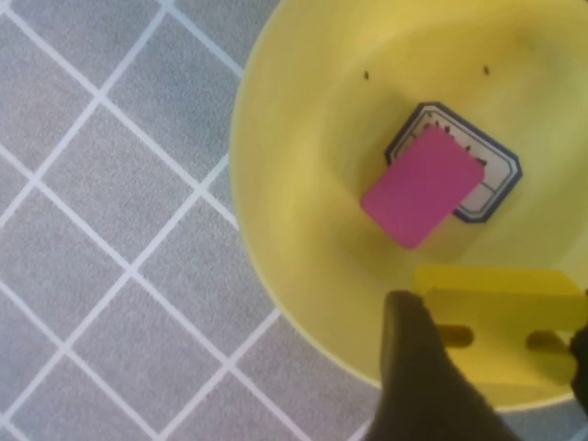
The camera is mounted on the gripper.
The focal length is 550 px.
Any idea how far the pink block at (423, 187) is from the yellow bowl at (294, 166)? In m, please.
Roughly 0.039 meters.
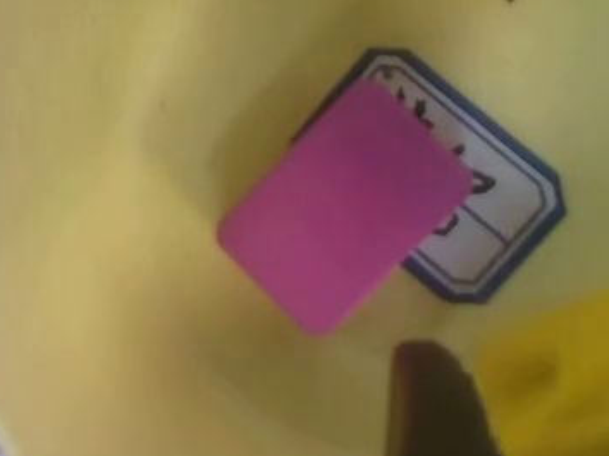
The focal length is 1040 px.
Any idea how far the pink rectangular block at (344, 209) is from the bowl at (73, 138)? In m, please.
Roughly 0.040 meters.
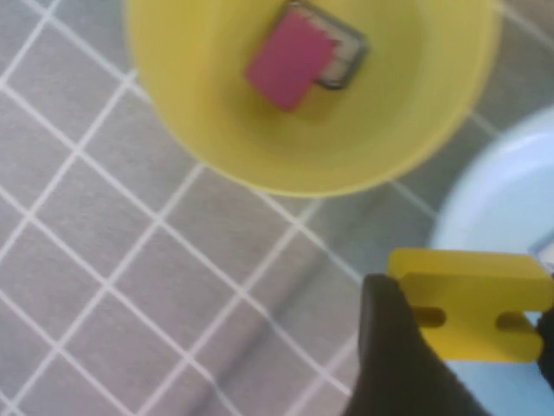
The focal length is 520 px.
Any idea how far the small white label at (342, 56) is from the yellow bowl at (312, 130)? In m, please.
Roughly 0.031 meters.
